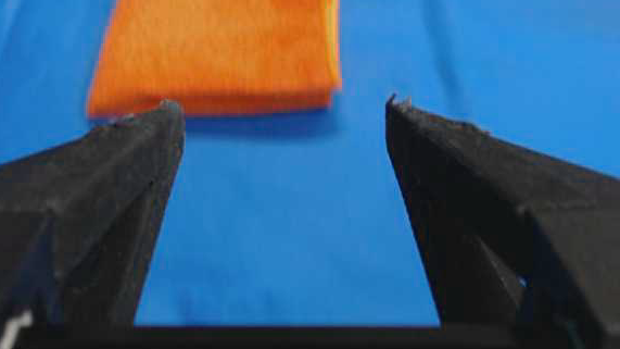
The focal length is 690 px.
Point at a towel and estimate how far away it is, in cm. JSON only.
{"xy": [215, 30], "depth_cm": 43.8}
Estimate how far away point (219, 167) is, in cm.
37.2
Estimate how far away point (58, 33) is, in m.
0.452
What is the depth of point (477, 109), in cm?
39.4
